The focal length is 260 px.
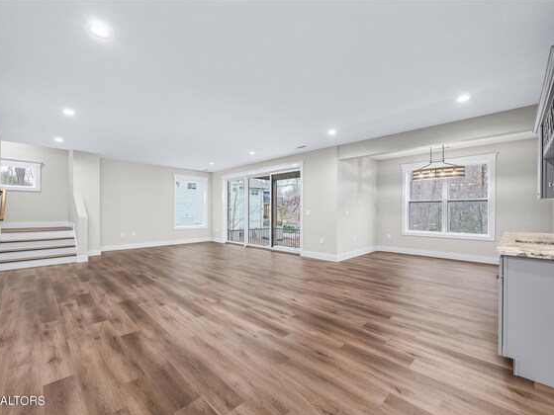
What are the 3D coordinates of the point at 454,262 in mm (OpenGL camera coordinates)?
(3914, -1214, -5794)

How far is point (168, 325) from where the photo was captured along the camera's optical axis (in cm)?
259

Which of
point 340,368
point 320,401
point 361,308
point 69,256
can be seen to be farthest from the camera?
point 69,256

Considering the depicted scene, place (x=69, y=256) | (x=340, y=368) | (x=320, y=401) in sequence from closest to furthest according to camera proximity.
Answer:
(x=320, y=401) → (x=340, y=368) → (x=69, y=256)

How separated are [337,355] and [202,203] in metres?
8.17

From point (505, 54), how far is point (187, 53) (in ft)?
9.77

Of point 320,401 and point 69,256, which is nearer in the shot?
point 320,401

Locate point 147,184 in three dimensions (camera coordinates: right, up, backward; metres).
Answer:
(-4.06, 0.73, -8.00)

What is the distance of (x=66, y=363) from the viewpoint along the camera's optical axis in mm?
1947

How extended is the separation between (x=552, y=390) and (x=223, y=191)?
8.37m

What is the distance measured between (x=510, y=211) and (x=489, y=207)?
36 centimetres

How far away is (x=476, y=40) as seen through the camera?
2.26m

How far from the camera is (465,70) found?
275 cm

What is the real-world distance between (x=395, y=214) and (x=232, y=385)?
6.55 metres

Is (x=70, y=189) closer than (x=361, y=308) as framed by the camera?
No

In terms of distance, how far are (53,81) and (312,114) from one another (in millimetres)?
3225

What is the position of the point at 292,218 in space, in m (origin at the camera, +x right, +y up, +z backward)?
(0.43, -0.33, -7.39)

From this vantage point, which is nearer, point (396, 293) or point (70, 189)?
point (396, 293)

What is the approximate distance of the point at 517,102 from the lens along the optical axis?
3523mm

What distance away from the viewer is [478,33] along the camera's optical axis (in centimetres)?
217

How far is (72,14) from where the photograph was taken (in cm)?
188

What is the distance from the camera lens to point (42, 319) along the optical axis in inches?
107

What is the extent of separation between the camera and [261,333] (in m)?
2.46
